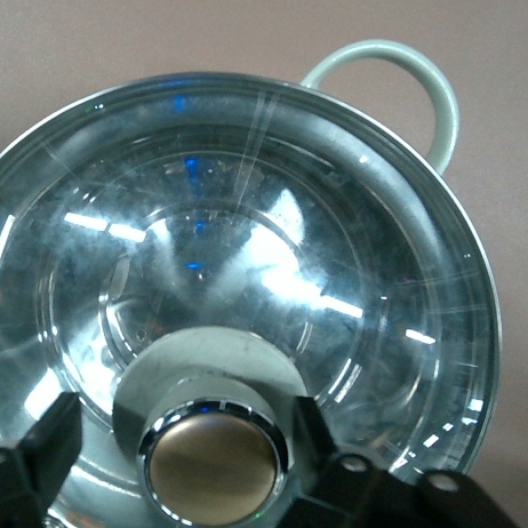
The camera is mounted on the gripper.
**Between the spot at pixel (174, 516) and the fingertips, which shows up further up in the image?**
the fingertips

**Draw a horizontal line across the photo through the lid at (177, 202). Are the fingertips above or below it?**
below

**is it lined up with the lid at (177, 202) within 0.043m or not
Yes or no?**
no

